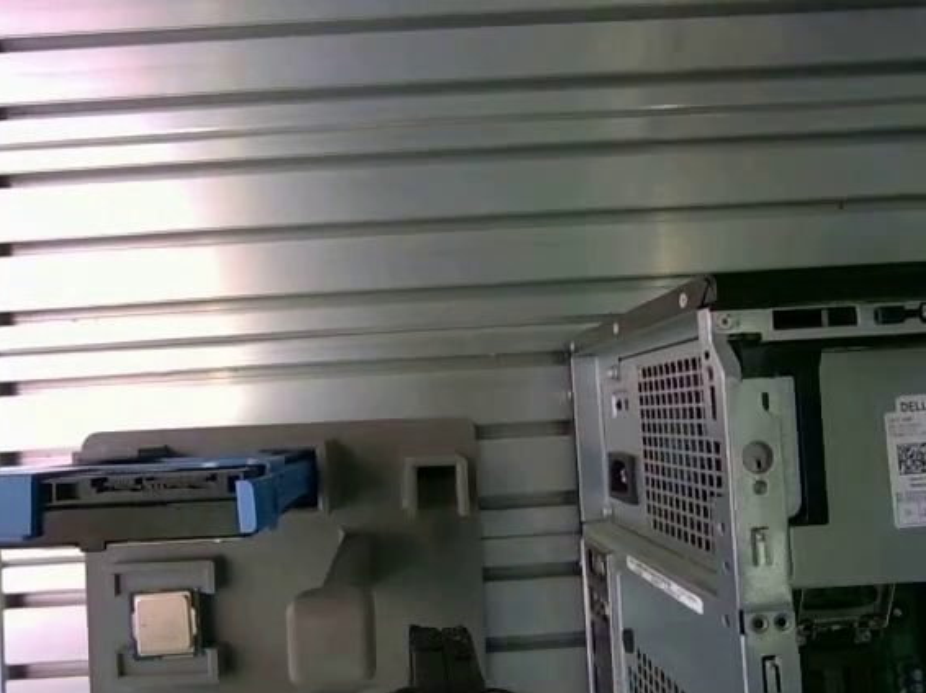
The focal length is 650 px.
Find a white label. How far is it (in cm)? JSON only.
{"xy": [905, 424], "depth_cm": 20.7}
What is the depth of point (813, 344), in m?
0.198
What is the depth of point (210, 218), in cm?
36.6
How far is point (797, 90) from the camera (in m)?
0.371
